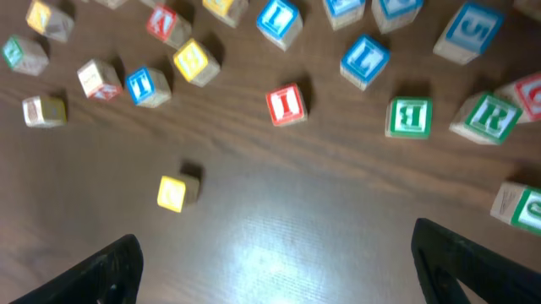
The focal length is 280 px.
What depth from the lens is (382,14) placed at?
230mm

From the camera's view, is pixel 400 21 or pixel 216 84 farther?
pixel 216 84

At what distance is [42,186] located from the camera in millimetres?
379

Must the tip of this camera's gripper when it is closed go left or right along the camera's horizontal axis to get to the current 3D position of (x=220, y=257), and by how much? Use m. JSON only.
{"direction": "left", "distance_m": 0.053}

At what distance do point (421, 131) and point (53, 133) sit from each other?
443mm

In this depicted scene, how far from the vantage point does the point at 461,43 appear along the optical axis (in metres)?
0.21

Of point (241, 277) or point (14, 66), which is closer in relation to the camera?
point (241, 277)

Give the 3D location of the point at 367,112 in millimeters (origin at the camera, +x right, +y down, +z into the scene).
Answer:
(95, -36, 261)

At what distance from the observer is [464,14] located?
8.29 inches

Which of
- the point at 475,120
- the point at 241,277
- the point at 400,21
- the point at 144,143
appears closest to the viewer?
the point at 475,120

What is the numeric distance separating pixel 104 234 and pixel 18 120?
0.698 ft

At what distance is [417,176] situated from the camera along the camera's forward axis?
0.824 feet

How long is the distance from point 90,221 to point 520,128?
0.48m

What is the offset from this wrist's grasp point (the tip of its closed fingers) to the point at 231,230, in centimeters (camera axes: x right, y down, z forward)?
(-4.0, 5.4, 20.9)

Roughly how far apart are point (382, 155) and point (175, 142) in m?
0.23

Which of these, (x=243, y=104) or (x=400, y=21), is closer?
(x=400, y=21)

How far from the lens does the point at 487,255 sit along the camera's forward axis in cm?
6.6

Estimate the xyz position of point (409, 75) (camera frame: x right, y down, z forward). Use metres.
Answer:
(0.130, -0.069, 0.250)

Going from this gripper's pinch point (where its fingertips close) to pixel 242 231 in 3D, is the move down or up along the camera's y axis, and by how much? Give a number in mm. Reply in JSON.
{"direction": "down", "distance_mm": 54}

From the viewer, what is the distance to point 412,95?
0.819 ft

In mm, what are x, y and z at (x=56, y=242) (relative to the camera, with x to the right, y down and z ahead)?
(-292, 128, 375)

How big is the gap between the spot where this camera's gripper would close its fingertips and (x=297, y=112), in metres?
0.17

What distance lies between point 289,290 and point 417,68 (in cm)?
25.3

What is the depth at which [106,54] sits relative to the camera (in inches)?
13.46

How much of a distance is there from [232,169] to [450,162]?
21.1cm

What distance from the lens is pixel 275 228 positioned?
0.951 feet

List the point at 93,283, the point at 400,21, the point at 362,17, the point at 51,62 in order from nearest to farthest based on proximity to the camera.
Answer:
1. the point at 93,283
2. the point at 400,21
3. the point at 362,17
4. the point at 51,62
